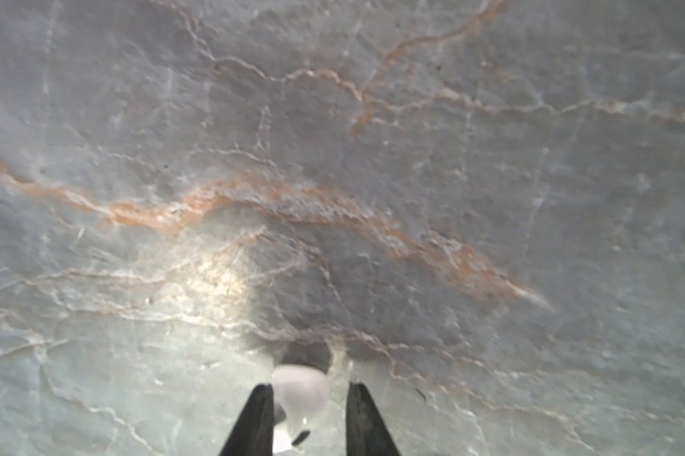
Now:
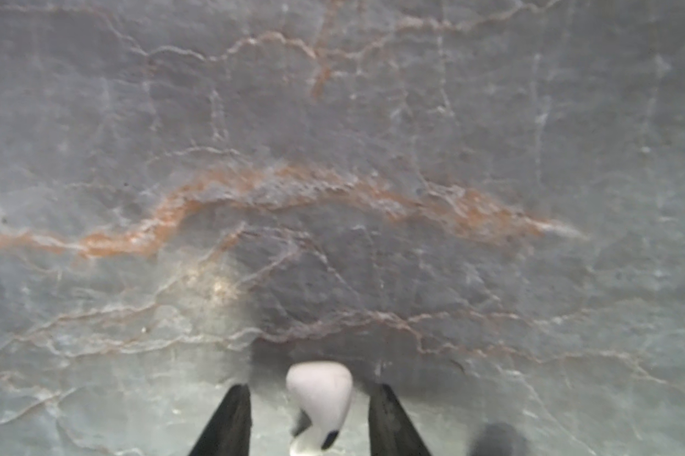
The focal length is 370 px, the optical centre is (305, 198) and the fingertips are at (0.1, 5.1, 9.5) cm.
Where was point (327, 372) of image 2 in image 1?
[309, 377]
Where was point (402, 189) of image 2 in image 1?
[408, 231]
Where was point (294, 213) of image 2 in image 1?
[310, 229]
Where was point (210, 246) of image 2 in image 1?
[228, 240]
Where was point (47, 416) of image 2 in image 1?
[32, 360]
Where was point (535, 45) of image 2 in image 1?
[546, 140]
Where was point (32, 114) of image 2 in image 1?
[95, 83]
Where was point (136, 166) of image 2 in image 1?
[179, 153]
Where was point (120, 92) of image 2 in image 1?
[182, 85]
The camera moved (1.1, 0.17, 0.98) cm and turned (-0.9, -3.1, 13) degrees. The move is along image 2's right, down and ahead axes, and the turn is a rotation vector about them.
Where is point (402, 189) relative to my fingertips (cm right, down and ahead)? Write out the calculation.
In image 1: (408, 231)
Lens distortion: small
Without the rotation = (408, 231) rotated by (0.9, 3.1, -13) degrees = (434, 199)
Shift in x = 434 - 402 = 32 px
Pixels from centre = 434 - 305 = 129 px
Depth = (focal length · move right - pixels from centre · move ahead) / shift = (370 · 1.1 - 129 · 0.98) / 32 = (407 - 126.42) / 32 = 280.58 / 32 = 8.8 cm
Right of the camera = (x - centre x) · depth / focal length = (402 - 305) · 8.8 / 370 = 2.3 cm
Down from the camera = (y - centre y) · depth / focal length = (189 - 198) · 8.8 / 370 = -0.2 cm
Offset = (right, down, depth) - fingertips = (2.3, -0.2, 8.8) - (0.1, 5.1, 9.5) = (2.2, -5.3, -0.7) cm
Is that point where the fingertips would close? no
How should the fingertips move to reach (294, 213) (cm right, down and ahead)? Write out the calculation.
In image 1: (310, 229)
Lens distortion: small
Without the rotation = (310, 229) rotated by (0.9, 3.1, -13) degrees = (336, 219)
Shift in x = 336 - 294 = 42 px
Pixels from centre = 336 - 305 = 31 px
Depth = (focal length · move right - pixels from centre · move ahead) / shift = (370 · 1.1 - 31 · 0.98) / 42 = (407 - 30.38) / 42 = 376.62 / 42 = 9.0 cm
Right of the camera = (x - centre x) · depth / focal length = (294 - 305) · 9.0 / 370 = -0.3 cm
Down from the camera = (y - centre y) · depth / focal length = (213 - 198) · 9.0 / 370 = 0.4 cm
Offset = (right, down, depth) - fingertips = (-0.3, 0.4, 9.0) - (0.1, 5.1, 9.5) = (-0.4, -4.7, -0.5) cm
Is that point where the fingertips would close? no
